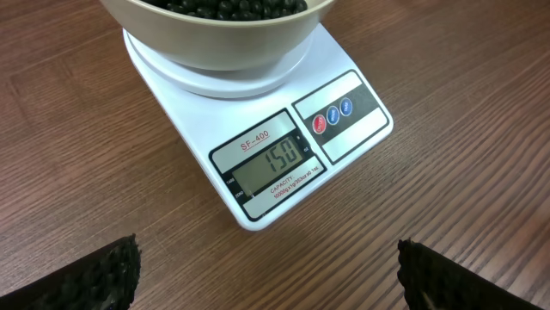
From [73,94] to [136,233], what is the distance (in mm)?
115

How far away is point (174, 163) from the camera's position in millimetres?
204

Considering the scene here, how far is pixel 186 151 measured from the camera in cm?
20.8

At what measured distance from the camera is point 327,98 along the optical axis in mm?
221

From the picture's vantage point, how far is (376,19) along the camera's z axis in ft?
0.957

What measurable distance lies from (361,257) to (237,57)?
0.543ft

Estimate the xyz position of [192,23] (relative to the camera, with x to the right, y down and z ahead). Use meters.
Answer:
(-0.037, -0.057, 0.121)

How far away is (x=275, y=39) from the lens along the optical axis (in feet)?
0.472

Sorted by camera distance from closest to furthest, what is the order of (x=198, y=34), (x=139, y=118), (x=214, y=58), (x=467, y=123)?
(x=198, y=34)
(x=214, y=58)
(x=139, y=118)
(x=467, y=123)

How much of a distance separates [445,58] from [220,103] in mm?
249

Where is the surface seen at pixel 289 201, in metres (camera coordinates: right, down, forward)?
(0.009, 0.032, 0.194)

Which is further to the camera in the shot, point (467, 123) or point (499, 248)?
point (467, 123)

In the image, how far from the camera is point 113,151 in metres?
0.198

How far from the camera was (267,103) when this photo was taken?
0.206m

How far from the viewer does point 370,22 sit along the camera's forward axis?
0.947 ft

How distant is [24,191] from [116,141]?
0.062 m

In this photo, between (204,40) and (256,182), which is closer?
(204,40)

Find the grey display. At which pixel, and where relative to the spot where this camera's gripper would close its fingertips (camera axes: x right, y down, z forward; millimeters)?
[271, 164], offset (-3, -28, 101)
